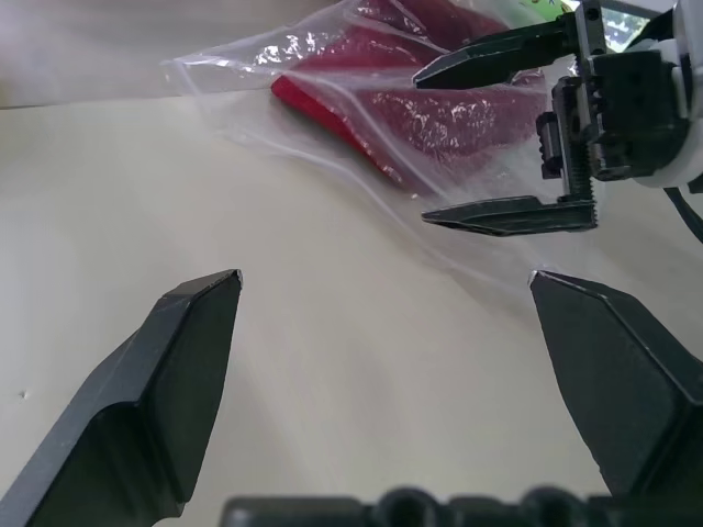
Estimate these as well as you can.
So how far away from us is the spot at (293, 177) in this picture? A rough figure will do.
24 cm
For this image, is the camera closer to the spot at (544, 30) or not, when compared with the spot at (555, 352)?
no
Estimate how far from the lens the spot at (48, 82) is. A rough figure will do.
24 cm
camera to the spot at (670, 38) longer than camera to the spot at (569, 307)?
yes
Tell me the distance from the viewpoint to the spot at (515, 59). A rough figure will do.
21 cm
